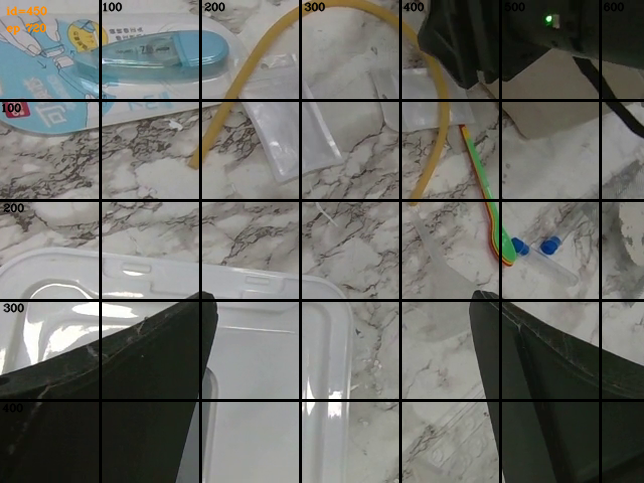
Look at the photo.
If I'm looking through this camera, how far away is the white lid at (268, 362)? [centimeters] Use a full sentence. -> Seen from the camera, the white lid at (268, 362) lies at a depth of 28.6 centimetres.
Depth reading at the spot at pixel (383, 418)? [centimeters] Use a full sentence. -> The estimated depth of the spot at pixel (383, 418) from the camera is 31.7 centimetres.
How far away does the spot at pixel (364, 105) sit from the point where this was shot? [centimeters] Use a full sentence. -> The picture puts the spot at pixel (364, 105) at a depth of 36.6 centimetres.
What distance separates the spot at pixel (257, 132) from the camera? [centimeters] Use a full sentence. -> Along the camera's viewing axis, the spot at pixel (257, 132) is 32.8 centimetres out.
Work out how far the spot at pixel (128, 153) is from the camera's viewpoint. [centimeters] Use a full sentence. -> The spot at pixel (128, 153) appears at a camera distance of 29.9 centimetres.
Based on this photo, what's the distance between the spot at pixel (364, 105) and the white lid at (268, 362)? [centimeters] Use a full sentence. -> The 3D distance between the spot at pixel (364, 105) and the white lid at (268, 362) comes to 22.1 centimetres.
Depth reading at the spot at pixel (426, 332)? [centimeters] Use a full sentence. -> Looking through the camera, the spot at pixel (426, 332) is about 34.3 centimetres away.
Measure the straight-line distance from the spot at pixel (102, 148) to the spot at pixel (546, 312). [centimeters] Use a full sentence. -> Measured in 3D, the distance from the spot at pixel (102, 148) to the spot at pixel (546, 312) is 38.5 centimetres.
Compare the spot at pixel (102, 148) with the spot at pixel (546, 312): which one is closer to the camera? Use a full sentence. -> Of the spot at pixel (102, 148) and the spot at pixel (546, 312), the camera is closer to the spot at pixel (102, 148).
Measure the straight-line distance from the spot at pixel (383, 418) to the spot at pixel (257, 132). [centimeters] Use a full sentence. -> Between the spot at pixel (383, 418) and the spot at pixel (257, 132), the distance is 23.1 centimetres.
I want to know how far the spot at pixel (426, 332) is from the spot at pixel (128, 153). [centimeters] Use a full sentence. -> Measured in 3D, the distance from the spot at pixel (426, 332) to the spot at pixel (128, 153) is 25.1 centimetres.
